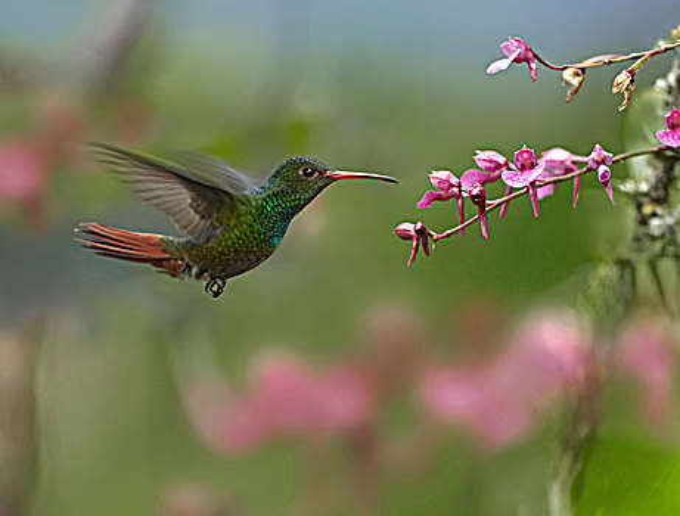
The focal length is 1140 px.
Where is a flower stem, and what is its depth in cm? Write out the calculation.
Location: (543, 183)
Edges: (431, 233), (664, 145)
Span in the image = √((664 - 431)² + (233 - 145)²) = 249 px
Real span ≈ 6.7 cm
Distance from the camera = focal length × real span / span in the image = 1140 × 6.7 / 249 = 30.7 cm
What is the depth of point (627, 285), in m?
0.44
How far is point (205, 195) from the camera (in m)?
0.37
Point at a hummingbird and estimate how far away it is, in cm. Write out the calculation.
Location: (208, 211)
Edges: (75, 229), (397, 182)
Span in the image = √((397 - 75)² + (229 - 182)²) = 325 px
Real span ≈ 10.3 cm
Distance from the camera = focal length × real span / span in the image = 1140 × 10.3 / 325 = 36.1 cm
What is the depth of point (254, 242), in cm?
35.7
